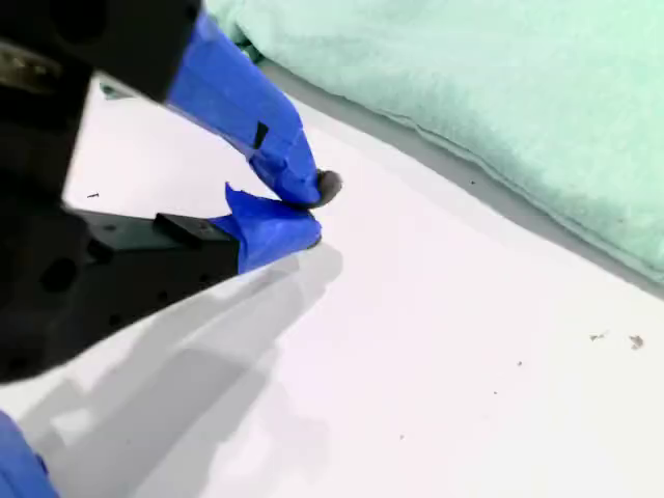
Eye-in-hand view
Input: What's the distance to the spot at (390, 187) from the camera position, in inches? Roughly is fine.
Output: Estimated at 6 inches.
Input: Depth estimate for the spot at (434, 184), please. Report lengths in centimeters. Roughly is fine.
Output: Roughly 15 centimeters from the viewpoint.
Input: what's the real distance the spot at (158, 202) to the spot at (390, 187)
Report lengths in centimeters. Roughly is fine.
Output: Approximately 10 centimeters.
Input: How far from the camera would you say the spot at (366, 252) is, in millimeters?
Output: 145 millimeters or so.
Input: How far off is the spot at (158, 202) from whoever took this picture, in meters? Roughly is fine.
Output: It's 0.17 meters away.
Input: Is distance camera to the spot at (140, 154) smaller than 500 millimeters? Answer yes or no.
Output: yes
